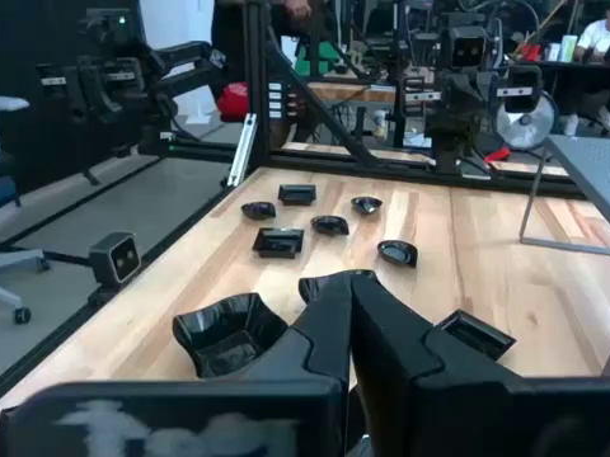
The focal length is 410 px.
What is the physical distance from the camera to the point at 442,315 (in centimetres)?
43.3

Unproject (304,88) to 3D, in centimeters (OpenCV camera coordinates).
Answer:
(-0.1, -26.5, 78.2)

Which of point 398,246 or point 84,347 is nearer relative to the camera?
point 84,347

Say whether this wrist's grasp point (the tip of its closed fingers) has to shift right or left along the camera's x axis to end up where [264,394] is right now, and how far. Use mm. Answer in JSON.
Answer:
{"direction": "left", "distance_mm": 17}

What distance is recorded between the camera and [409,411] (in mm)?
61

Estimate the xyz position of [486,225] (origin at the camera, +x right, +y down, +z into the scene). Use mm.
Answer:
(276, -5, 622)

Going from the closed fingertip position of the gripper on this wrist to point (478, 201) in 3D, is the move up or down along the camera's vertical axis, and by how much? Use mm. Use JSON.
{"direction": "up", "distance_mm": 65}

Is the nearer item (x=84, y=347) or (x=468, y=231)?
(x=84, y=347)

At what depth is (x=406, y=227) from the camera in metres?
0.611

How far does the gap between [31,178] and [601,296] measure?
122.48 inches

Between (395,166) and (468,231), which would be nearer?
(468,231)

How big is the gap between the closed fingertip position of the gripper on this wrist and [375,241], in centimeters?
47.4

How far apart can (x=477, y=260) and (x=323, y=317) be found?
0.505 m

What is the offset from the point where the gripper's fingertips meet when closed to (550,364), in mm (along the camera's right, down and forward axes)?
(212, 107, 262)

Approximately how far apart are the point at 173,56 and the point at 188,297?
1.762ft

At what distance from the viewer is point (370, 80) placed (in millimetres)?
1891

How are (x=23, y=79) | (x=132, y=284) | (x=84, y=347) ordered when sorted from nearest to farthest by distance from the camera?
(x=84, y=347) < (x=132, y=284) < (x=23, y=79)

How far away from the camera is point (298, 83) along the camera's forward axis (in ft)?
2.558

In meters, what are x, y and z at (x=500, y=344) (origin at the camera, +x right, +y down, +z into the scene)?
(0.180, 0.107, 0.375)

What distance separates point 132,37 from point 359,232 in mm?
513

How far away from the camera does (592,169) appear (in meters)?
0.394

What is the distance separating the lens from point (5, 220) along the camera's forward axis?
243.3cm

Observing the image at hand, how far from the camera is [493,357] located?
0.366m

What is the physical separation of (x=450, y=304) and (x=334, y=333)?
16.28 inches

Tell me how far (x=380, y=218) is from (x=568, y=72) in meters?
3.442

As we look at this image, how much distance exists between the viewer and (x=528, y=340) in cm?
39.9

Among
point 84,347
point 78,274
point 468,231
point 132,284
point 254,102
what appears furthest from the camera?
point 78,274
